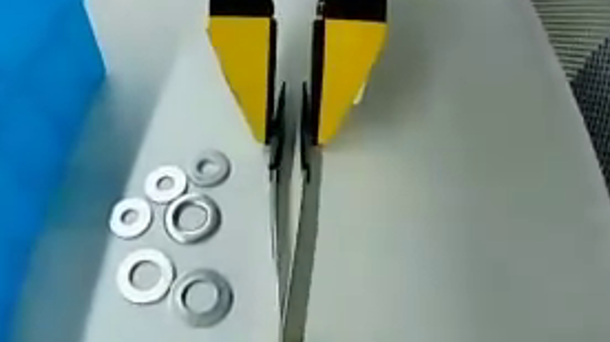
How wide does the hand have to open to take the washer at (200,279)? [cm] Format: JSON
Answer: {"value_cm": 1.8}
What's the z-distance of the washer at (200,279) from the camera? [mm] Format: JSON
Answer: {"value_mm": 143}
